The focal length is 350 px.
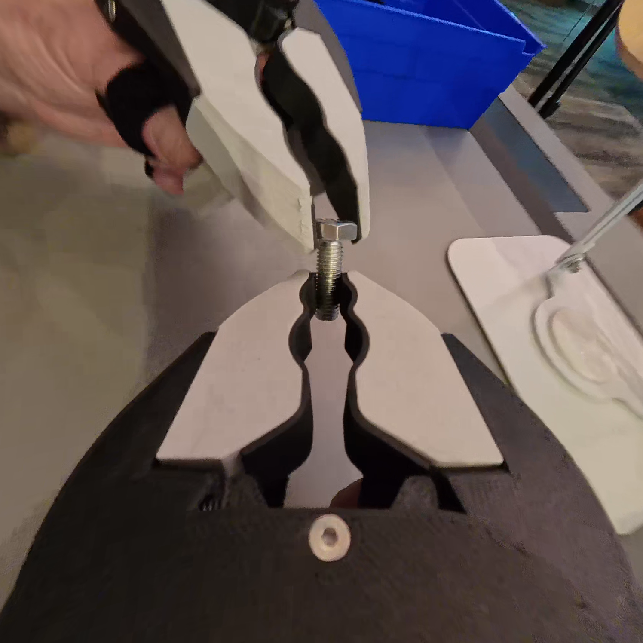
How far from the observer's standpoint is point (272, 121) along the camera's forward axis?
0.109m

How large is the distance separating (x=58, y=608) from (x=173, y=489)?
0.018 metres

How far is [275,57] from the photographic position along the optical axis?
0.413ft

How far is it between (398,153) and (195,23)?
278mm

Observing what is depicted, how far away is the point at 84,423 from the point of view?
0.163m

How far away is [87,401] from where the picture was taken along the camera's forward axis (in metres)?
0.168

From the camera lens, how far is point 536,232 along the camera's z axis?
1.139ft

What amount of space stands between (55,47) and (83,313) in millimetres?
118

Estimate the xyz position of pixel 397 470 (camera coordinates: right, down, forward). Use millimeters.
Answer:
(15, 29, 71)

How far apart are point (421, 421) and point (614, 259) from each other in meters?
0.432

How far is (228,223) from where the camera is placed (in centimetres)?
23.8

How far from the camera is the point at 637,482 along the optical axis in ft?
0.776

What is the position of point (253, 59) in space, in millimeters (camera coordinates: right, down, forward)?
(-23, -91, 113)

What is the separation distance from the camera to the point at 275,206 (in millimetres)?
108

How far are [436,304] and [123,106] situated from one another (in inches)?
8.71

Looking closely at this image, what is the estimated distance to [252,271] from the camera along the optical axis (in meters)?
0.226

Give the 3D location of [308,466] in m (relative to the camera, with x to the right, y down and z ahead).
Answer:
(-0.006, 0.073, 0.184)

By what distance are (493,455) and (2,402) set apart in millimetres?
195
